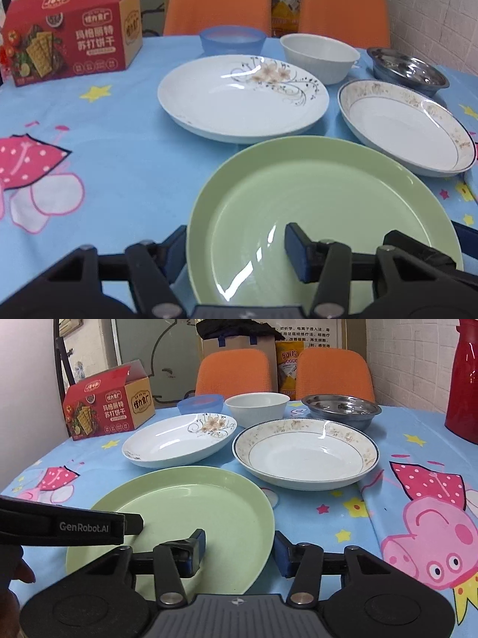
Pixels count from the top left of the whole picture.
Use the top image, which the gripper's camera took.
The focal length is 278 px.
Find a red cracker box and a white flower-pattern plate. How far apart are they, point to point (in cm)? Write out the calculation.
Red cracker box: pixel (69, 34), depth ≈ 31.1 cm
White flower-pattern plate: pixel (241, 98), depth ≈ 31.3 cm
Difference across the image ≈ 27.9 cm
Depth difference = 31.3 - 31.1 = 0.2 cm
Distance = sqrt(difference across the image^2 + depth difference^2) = sqrt(27.9^2 + 0.2^2) = 27.9 cm
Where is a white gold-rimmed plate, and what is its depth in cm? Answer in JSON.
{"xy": [404, 127], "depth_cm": 29.8}
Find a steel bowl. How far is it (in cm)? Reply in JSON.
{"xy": [407, 70], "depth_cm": 39.2}
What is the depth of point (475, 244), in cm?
13.9
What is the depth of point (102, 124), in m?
0.264
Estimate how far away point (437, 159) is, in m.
0.254
